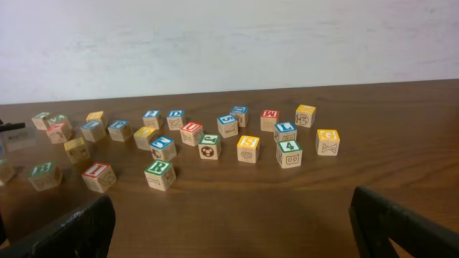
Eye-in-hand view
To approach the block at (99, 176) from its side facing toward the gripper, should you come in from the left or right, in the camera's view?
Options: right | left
right
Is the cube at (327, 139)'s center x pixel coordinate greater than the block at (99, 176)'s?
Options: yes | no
yes
